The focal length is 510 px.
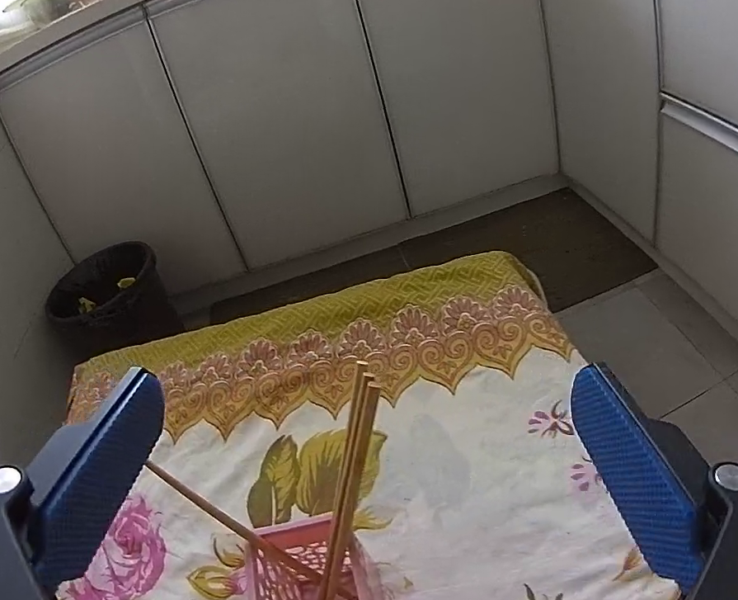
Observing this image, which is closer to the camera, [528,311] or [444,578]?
[444,578]

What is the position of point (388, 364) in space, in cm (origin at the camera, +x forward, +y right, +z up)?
(54.9, 2.1, -7.0)

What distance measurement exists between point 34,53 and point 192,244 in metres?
0.559

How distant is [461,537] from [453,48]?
0.922 m

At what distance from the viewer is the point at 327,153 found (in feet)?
3.424

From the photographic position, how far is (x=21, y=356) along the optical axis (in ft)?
2.561

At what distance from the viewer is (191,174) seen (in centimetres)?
100.6

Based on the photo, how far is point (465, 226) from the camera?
125.5 centimetres

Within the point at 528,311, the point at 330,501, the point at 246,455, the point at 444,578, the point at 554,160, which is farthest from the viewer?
the point at 554,160

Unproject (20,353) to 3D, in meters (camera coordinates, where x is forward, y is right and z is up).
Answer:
(0.778, -0.641, -0.121)

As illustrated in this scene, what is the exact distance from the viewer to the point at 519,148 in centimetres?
113.7

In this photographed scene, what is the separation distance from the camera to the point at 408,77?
3.205 feet

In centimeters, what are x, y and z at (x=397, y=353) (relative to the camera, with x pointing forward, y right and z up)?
(55.6, 3.1, -5.9)

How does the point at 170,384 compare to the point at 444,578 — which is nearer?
the point at 444,578

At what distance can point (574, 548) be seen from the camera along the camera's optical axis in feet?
1.134

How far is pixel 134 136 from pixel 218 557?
0.842m

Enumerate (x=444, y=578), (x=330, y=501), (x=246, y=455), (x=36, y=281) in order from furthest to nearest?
(x=36, y=281), (x=246, y=455), (x=330, y=501), (x=444, y=578)

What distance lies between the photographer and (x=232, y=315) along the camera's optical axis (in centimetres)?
120.9

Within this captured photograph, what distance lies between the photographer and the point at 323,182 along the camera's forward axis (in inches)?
42.68

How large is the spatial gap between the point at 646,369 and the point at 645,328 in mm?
102

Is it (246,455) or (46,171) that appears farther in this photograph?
(46,171)

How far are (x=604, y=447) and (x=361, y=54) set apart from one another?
38.66 inches

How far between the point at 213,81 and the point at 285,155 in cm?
22.1
